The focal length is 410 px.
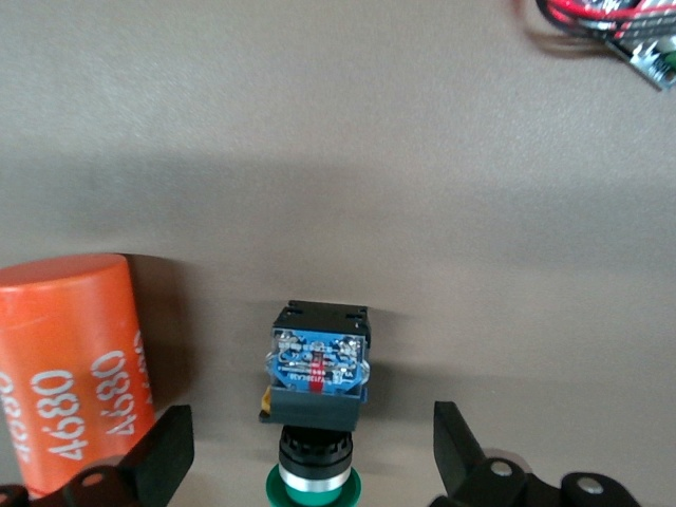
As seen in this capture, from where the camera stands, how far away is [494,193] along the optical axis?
151mm

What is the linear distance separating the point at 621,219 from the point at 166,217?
0.173 metres

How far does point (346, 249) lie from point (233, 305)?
0.053 m

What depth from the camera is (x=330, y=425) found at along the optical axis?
14.7cm

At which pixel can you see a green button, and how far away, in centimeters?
(314,381), 14.4 centimeters

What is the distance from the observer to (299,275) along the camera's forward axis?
0.538ft

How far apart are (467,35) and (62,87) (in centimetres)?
14.9

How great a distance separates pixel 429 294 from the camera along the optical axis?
0.531ft

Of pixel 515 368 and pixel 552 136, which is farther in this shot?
pixel 515 368

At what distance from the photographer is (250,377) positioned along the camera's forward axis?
0.177 m

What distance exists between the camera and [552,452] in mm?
174

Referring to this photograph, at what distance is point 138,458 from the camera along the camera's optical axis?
11.5cm

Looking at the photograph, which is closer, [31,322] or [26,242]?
[31,322]

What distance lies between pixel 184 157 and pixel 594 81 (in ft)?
0.490

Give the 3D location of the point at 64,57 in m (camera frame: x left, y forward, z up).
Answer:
(0.102, 0.150, 0.074)

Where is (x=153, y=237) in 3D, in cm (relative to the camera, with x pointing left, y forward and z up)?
(7.6, 16.5, 0.8)

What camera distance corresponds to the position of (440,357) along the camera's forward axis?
16.8cm
